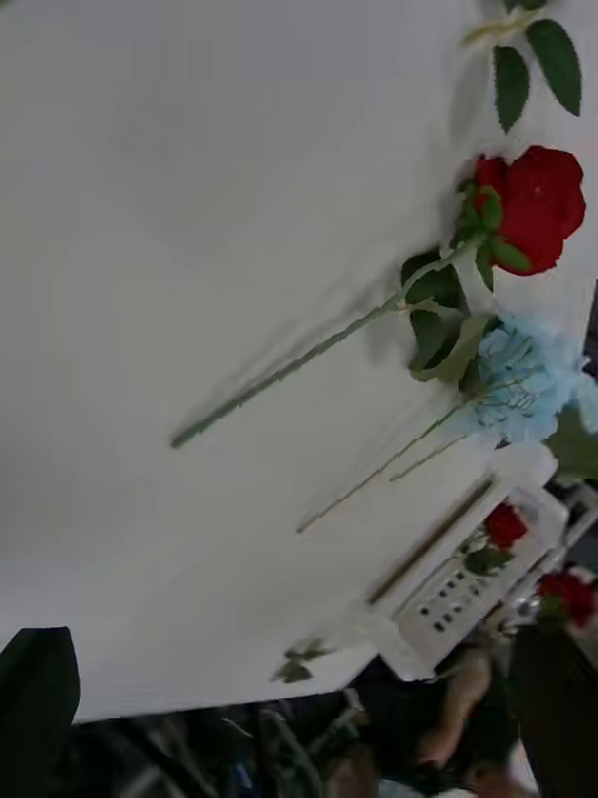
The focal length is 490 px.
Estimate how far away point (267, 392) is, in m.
0.34
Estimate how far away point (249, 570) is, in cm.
47.5
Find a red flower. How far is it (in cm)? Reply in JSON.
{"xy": [506, 524], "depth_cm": 84.0}
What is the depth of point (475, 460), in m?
0.72
